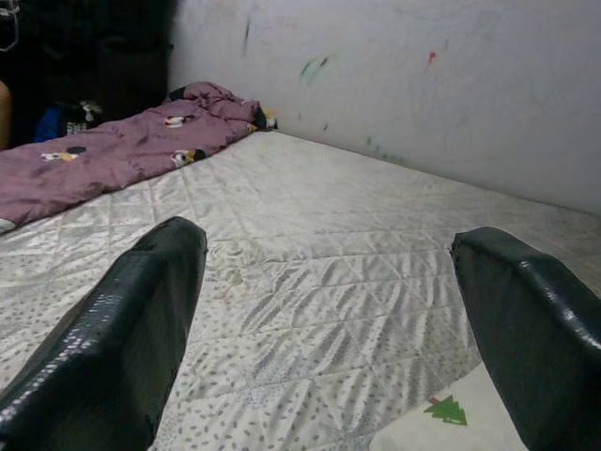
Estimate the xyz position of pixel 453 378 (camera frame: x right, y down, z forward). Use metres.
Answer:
(0.232, 0.238, 0.579)

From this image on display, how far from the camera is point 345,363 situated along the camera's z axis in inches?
22.68

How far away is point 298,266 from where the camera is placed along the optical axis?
77.7cm

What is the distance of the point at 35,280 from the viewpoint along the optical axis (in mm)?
653

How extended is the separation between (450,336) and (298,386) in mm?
291

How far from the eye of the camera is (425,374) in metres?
0.579

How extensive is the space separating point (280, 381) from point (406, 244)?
0.495 m

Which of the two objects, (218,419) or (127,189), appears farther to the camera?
(127,189)

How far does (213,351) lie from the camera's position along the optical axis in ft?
1.850

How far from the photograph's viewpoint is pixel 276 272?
74.9 cm

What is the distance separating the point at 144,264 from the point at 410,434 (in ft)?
1.382

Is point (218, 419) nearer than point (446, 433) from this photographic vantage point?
No

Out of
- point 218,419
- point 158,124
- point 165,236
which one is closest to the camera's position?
point 165,236

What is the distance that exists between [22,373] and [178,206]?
913mm

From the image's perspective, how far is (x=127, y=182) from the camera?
0.983 m

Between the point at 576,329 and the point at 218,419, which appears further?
the point at 218,419

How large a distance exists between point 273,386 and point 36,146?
102.1 centimetres

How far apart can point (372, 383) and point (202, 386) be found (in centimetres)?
23.9

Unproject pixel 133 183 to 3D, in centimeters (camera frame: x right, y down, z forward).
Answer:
(-43.6, -9.9, 100.1)

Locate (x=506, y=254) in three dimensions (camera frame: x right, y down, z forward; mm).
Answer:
(43, 7, 80)

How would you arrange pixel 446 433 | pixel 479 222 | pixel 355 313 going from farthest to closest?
pixel 479 222
pixel 355 313
pixel 446 433

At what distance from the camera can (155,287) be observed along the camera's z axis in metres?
0.068

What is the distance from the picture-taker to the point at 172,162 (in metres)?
1.111
